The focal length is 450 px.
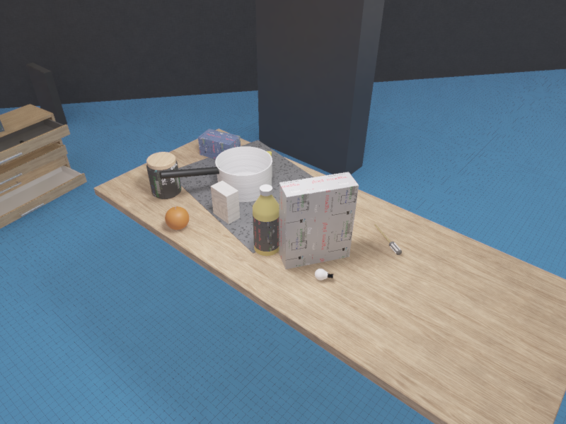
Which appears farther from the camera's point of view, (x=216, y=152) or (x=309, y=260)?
(x=216, y=152)

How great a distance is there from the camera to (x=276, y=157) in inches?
61.37

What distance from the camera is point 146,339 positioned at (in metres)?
1.888

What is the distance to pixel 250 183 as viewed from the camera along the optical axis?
1.309 meters

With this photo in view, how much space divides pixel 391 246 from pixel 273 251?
12.15 inches

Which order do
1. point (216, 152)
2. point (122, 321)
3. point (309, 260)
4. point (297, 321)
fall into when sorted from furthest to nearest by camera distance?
1. point (122, 321)
2. point (216, 152)
3. point (309, 260)
4. point (297, 321)

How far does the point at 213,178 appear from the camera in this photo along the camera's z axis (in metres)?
1.449

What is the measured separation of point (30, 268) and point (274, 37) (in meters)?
1.841

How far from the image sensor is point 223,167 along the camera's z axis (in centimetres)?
141.7

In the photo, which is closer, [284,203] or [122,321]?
[284,203]

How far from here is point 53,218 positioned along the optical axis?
2.533 m

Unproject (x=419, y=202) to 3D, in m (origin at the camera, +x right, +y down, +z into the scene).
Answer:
(0.811, -0.057, 2.681)

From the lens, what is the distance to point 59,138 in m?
2.559

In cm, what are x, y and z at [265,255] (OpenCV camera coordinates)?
(-4.4, 11.2, 116.1)

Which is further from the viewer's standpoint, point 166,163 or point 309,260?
point 166,163

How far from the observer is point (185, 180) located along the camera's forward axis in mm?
1438

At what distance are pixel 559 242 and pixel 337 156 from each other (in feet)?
4.285

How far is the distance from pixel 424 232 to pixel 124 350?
130.1 centimetres

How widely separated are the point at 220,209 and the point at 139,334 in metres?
0.938

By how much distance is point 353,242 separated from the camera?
120.9 cm

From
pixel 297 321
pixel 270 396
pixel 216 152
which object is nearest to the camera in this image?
pixel 297 321

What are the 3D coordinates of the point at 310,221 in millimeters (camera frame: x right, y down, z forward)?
(63, 22, 1053)

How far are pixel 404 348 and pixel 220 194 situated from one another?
60.7 centimetres
